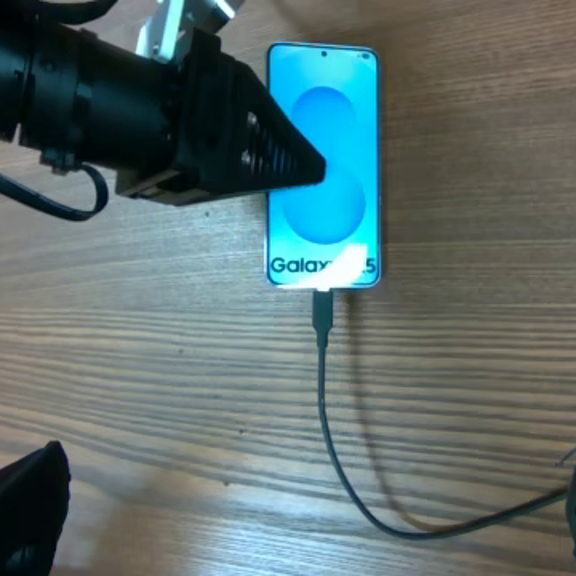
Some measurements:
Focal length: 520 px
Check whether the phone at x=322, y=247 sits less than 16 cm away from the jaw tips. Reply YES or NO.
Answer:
NO
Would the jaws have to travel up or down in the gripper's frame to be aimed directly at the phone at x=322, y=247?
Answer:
down
